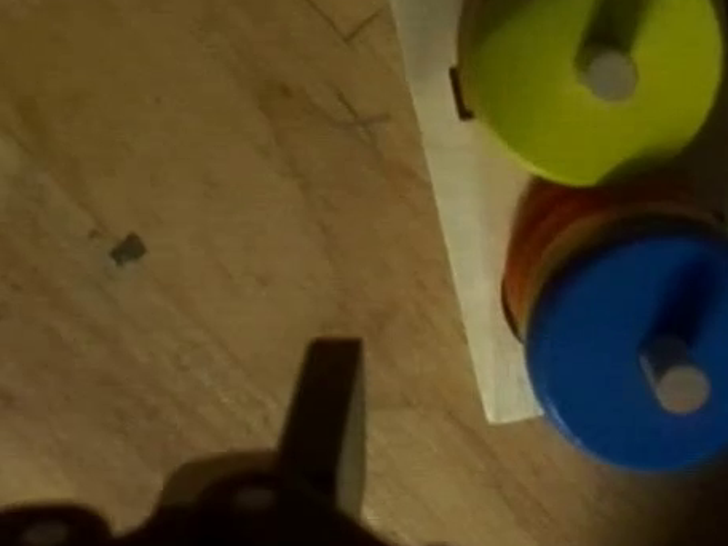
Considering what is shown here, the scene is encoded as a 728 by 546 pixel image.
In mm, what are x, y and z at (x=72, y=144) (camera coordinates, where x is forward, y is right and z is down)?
(202, -49, -22)

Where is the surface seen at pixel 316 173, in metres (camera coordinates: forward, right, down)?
(0.204, -0.008, -0.017)

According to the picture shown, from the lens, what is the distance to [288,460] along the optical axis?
0.417ft

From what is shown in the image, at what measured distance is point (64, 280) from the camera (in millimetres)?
210

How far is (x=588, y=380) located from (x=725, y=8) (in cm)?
7.6

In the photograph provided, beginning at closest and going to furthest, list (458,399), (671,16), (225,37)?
(671,16)
(225,37)
(458,399)

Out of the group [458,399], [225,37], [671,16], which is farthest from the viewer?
[458,399]

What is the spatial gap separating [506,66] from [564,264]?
0.094 feet

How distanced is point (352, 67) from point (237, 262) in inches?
1.58

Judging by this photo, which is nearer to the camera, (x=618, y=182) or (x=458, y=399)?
(x=618, y=182)

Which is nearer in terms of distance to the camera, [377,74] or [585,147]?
[585,147]

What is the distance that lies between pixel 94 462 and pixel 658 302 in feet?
0.374

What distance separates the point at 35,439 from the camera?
0.221 meters

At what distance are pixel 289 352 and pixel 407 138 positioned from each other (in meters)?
0.045

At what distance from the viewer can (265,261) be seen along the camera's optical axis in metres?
0.209

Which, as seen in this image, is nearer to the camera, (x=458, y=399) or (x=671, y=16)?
(x=671, y=16)

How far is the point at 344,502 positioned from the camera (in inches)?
5.20

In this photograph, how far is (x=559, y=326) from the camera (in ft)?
0.529

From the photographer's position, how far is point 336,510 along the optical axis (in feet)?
0.380

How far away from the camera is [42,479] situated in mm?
223

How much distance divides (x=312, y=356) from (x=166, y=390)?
74mm

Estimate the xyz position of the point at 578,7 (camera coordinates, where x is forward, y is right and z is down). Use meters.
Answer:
(0.156, 0.029, -0.036)

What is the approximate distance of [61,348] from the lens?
0.215 meters
